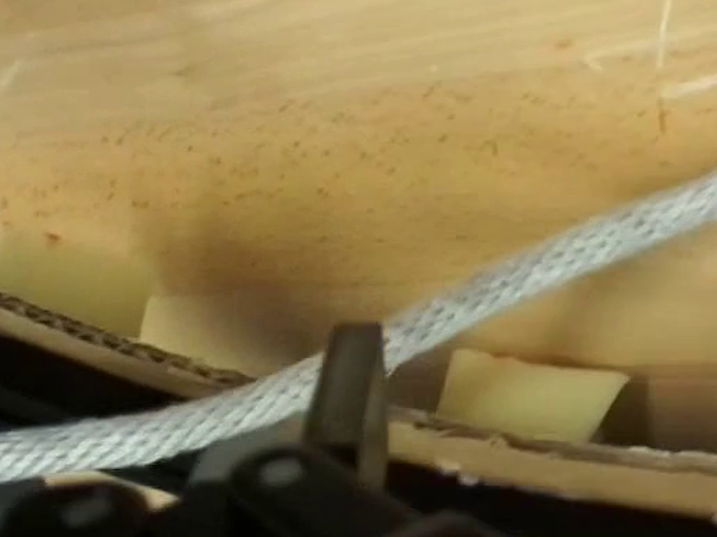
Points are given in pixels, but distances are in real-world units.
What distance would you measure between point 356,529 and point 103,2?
15.18 inches

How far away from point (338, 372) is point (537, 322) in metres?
0.286

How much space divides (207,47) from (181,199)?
0.228 feet

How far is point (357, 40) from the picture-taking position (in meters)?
0.403

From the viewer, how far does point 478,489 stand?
30.8 centimetres

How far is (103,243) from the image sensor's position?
0.491 metres

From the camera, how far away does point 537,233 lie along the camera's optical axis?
15.73 inches

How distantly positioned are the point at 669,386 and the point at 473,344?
8.4cm

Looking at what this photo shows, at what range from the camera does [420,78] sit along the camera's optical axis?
39.7 centimetres

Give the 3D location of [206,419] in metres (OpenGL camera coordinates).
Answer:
(-0.048, -0.049, -0.332)

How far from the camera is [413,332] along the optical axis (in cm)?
36.1

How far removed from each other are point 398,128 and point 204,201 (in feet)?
0.330

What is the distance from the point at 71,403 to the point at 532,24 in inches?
8.23

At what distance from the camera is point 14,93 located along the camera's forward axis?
1.569ft

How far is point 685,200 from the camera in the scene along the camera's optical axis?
340 mm

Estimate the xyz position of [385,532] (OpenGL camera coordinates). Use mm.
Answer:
(3, -25, -96)

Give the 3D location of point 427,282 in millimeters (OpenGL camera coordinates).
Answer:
(29, -6, -431)

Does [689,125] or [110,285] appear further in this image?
[110,285]

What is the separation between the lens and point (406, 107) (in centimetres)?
40.4
